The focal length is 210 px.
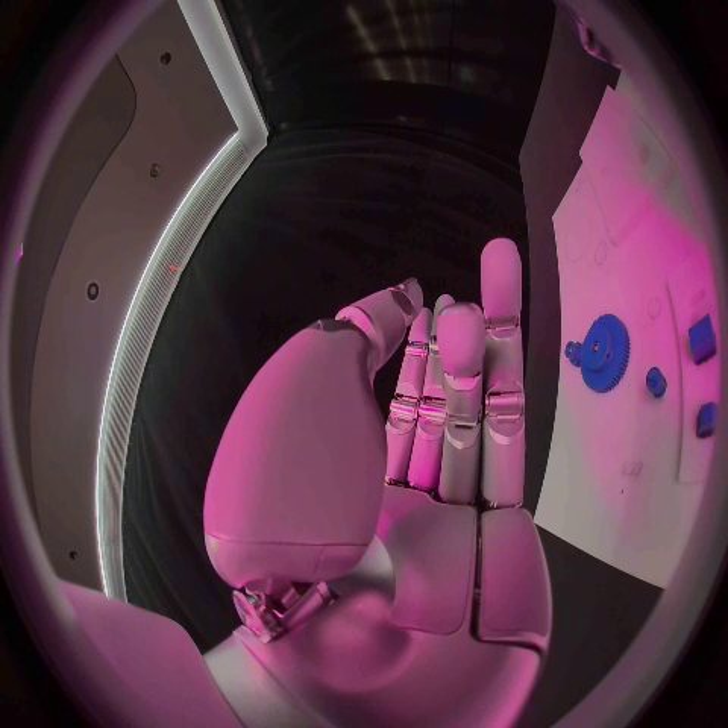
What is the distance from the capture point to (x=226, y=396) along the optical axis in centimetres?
67.1

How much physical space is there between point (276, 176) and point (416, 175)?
73.3cm

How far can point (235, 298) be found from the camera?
0.746 m

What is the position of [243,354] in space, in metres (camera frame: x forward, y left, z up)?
(0.691, 0.461, 0.033)

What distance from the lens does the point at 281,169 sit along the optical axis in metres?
0.887

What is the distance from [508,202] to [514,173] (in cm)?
21.3

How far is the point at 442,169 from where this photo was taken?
713 mm

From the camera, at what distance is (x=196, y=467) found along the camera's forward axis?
0.633m

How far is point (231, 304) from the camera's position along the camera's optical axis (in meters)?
0.744

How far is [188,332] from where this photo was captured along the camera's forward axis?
75.4cm

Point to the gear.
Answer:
(605, 354)

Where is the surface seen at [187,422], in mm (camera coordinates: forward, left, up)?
(672, 767, -196)

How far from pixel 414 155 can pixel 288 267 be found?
0.701 m

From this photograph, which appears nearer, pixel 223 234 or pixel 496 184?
pixel 496 184

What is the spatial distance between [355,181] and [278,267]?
0.451 metres

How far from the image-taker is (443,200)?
26.75 inches

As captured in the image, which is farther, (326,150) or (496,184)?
(326,150)
